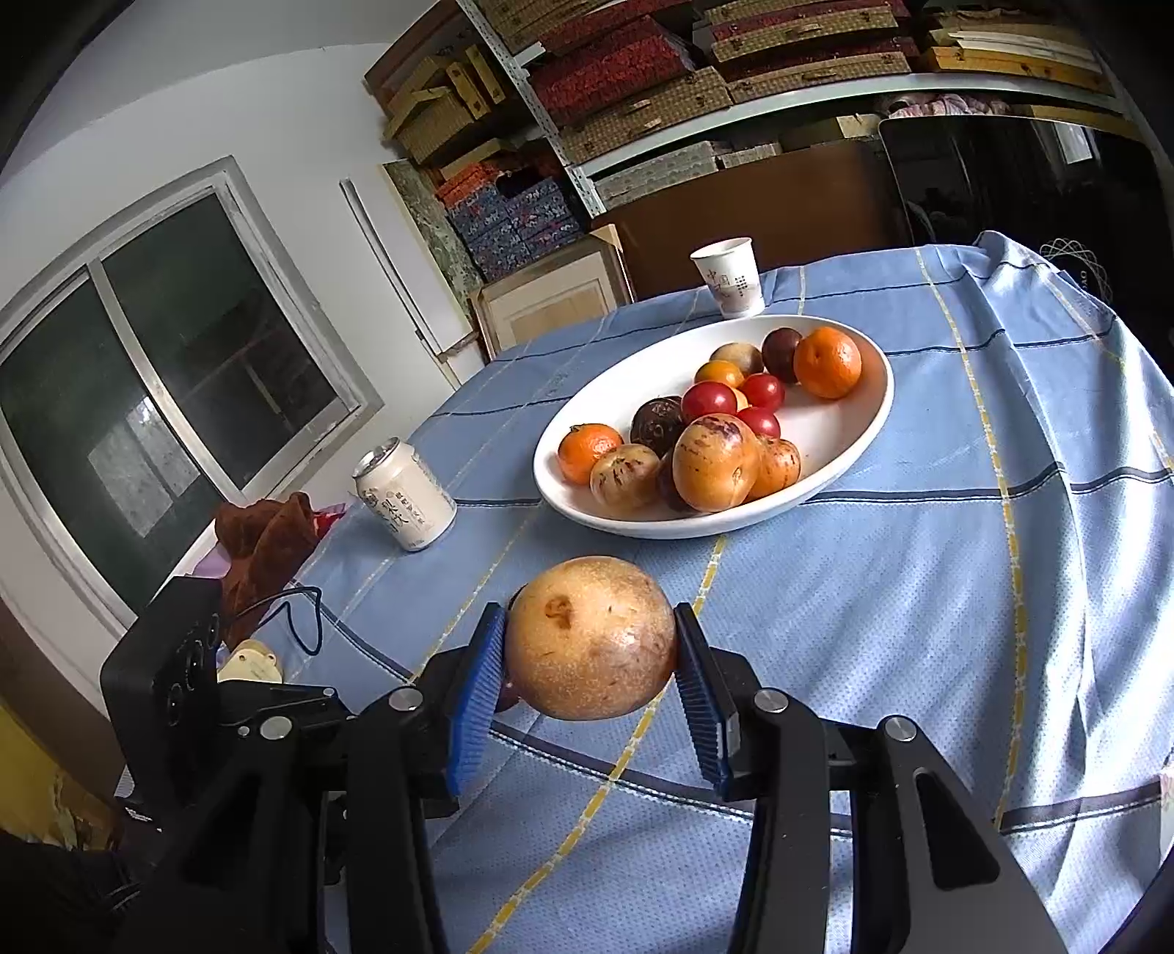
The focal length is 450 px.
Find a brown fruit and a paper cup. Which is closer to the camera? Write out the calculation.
Brown fruit: pixel (588, 630), depth ≈ 10.2 cm
Paper cup: pixel (727, 266), depth ≈ 42.4 cm
Depths: 10.2 < 42.4
Answer: brown fruit
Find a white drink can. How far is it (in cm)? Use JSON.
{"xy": [397, 485], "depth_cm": 35.0}
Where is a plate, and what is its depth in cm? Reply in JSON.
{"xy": [829, 432], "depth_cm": 25.2}
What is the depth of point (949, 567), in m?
0.156
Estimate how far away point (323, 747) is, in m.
0.066
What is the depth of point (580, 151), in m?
1.093
